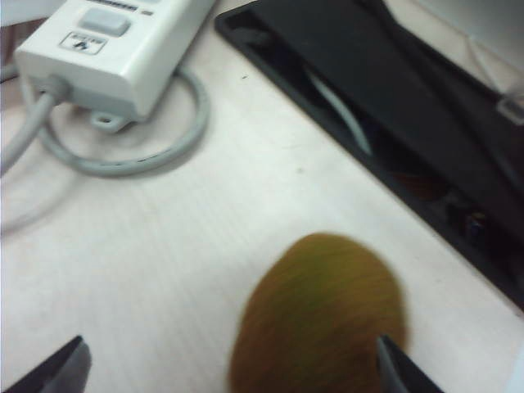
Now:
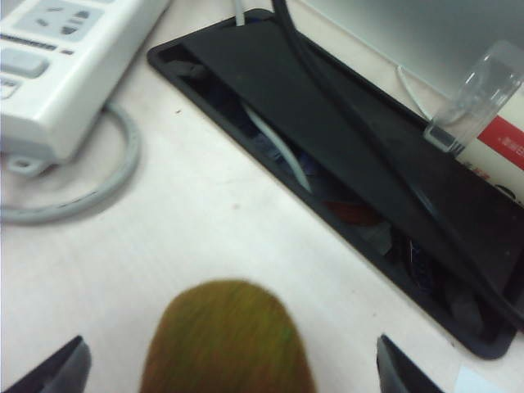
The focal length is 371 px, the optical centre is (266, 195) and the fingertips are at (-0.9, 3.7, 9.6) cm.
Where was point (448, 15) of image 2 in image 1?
out of view
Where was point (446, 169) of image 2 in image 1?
[519, 143]
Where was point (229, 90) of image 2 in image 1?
[295, 57]
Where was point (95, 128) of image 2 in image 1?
[167, 90]
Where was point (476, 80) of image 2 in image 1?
out of view
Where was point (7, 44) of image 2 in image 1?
[93, 5]
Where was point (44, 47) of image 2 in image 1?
[126, 8]
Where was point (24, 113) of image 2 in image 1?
[111, 69]
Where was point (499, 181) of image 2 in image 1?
out of view
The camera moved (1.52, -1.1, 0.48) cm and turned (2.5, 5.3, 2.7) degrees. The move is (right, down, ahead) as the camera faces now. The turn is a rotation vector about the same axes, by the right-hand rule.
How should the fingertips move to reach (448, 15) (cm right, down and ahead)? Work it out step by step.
In image 1: out of view, so can't triangulate
Depth by eye ≈ 24.5 cm
Right of the camera = (x - centre x) × depth / focal length = (448 - 266) × 24.5 / 371 = 12.0 cm
Down from the camera = (y - centre y) × depth / focal length = (15 - 195) × 24.5 / 371 = -11.9 cm
From the fingertips = (right, down, depth) - fingertips = (12.0, -11.9, 24.5) - (-0.9, 3.7, 9.6) = (12.9, -15.6, 14.9) cm
If I closed now, would that point be between the fingertips? no
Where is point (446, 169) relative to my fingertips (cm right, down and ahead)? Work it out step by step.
In image 1: (519, 143)
Lens distortion: small
Without the rotation = (519, 143) rotated by (-2.5, -5.3, -2.7) degrees = (468, 151)
Disparity in x = 468 - 446 = 22 px
Pixels from centre = 468 - 266 = 202 px
Depth = (focal length × move right - pixels from centre × move ahead) / disparity = (371 × 1.52 - 202 × 0.48) / 22 = (563.92 - 96.96) / 22 = 466.96 / 22 = 21.2 cm
Right of the camera = (x - centre x) × depth / focal length = (446 - 266) × 21.2 / 371 = 10.3 cm
Down from the camera = (y - centre y) × depth / focal length = (169 - 195) × 21.2 / 371 = -1.5 cm
From the fingertips = (right, down, depth) - fingertips = (10.3, -1.5, 21.2) - (-0.9, 3.7, 9.6) = (11.2, -5.2, 11.6) cm
If I closed now, would that point be between the fingertips? no
